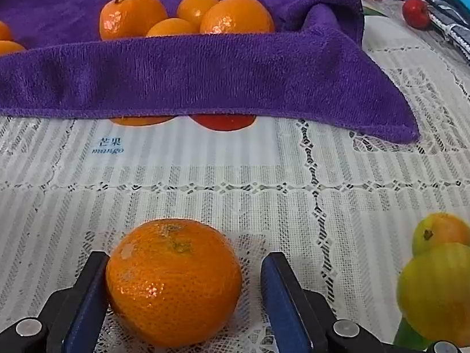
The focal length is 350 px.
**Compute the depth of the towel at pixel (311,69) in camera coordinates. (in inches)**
approx. 6.2 in

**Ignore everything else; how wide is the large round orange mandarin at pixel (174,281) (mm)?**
approx. 40 mm

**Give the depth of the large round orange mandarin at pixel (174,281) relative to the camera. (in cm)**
approx. 9.2 cm

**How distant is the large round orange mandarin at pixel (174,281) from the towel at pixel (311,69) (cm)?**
approx. 12.1 cm

